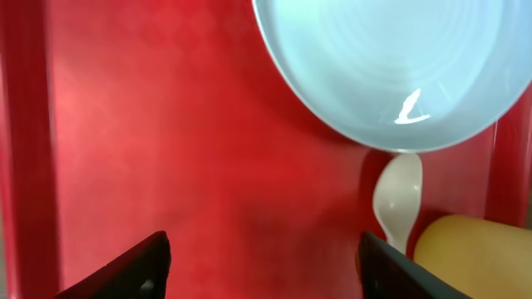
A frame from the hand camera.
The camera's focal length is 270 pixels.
Image-space vertical direction of the red tray at [166, 149] relative to the plate at [391, 67]: up or down?
(1) up (2) down
-> 2
To get to the red tray at [166, 149] in this view, which way must the plate at [391, 67] slide, left or right?
(1) right (2) left
-> 2
